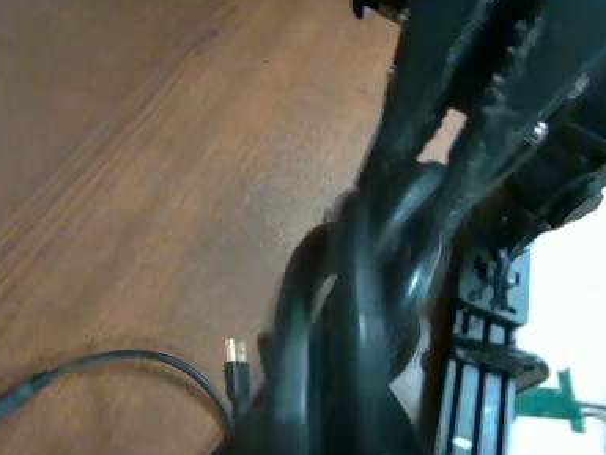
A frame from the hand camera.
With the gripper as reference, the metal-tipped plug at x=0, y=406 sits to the left.
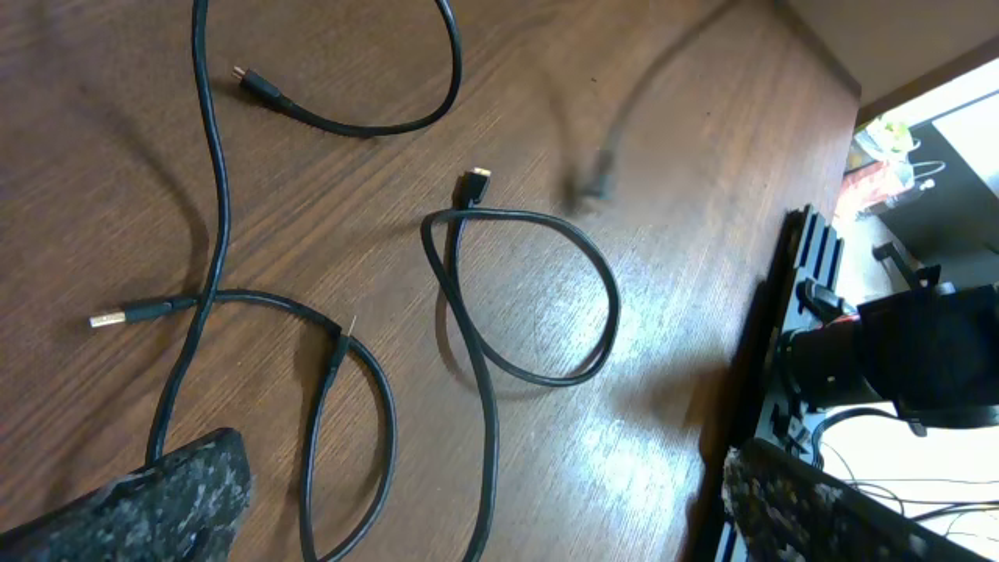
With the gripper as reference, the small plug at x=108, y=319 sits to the left.
